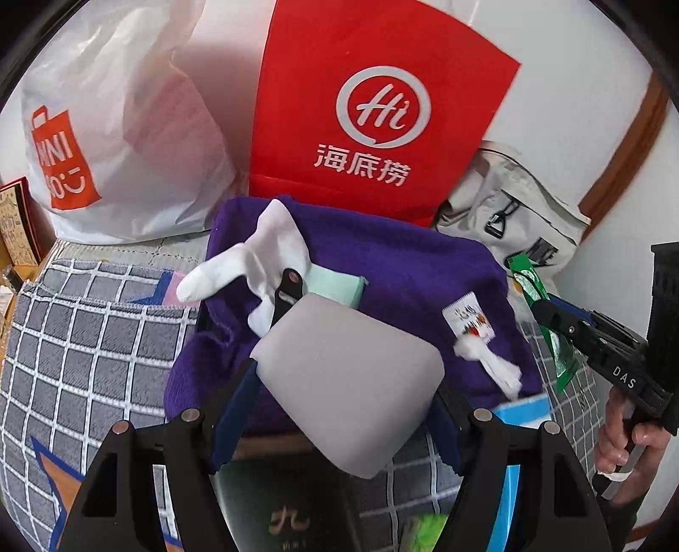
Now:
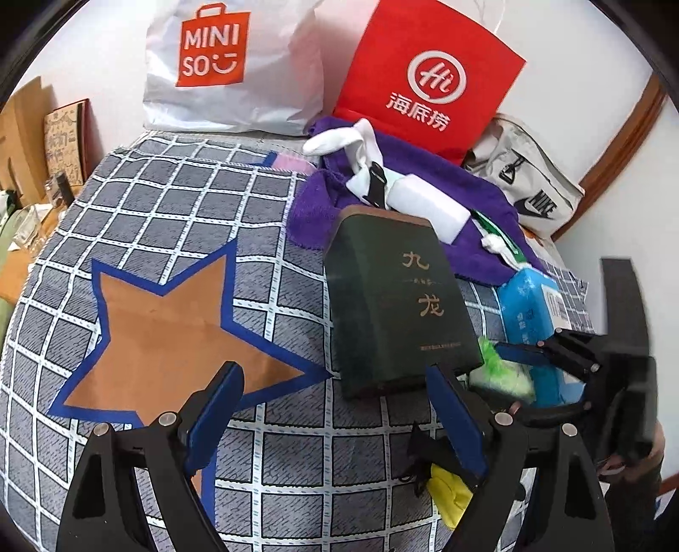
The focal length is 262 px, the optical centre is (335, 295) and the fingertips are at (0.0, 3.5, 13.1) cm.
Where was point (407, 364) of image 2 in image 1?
out of view
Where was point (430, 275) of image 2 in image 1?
[307, 535]
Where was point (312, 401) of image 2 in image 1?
out of view
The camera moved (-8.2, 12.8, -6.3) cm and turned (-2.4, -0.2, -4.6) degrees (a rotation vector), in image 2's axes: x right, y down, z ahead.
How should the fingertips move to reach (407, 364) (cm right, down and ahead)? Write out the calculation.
Match in image 1: out of view, so can't triangulate
Estimated depth ≈ 12.2 cm
Right of the camera ≈ 3.5 cm
Down from the camera ≈ 3.4 cm
From the fingertips = (right, down, depth) - fingertips = (3.5, 3.4, 12.2) - (0.0, 3.5, 13.1) = (3.5, -0.1, -0.9) cm
Between the fingers? maybe
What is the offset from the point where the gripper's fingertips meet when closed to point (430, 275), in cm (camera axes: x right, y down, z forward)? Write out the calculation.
Match in image 1: (307, 535)
Lens distortion: too large to triangulate
Estimated depth ≈ 15.8 cm
Right of the camera ≈ 6.0 cm
Down from the camera ≈ -1.3 cm
From the fingertips = (right, down, depth) - fingertips = (6.0, -1.3, 15.8) - (0.0, 3.5, 13.1) = (6.0, -4.8, 2.7) cm
Between the fingers? no
